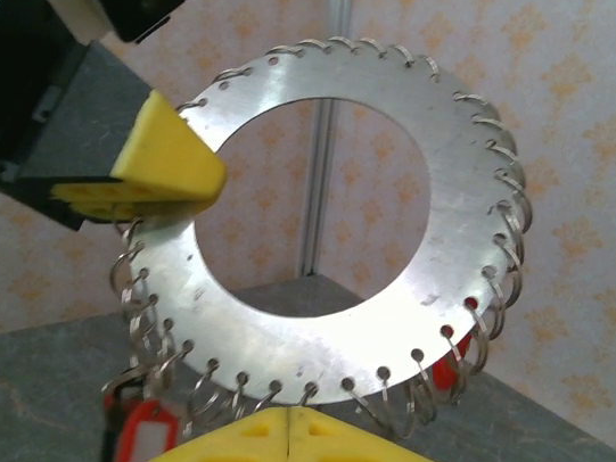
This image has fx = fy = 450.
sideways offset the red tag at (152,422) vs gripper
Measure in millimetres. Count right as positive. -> -53
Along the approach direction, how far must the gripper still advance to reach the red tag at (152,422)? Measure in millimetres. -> 54
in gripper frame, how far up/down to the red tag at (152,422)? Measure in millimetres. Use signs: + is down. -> 54
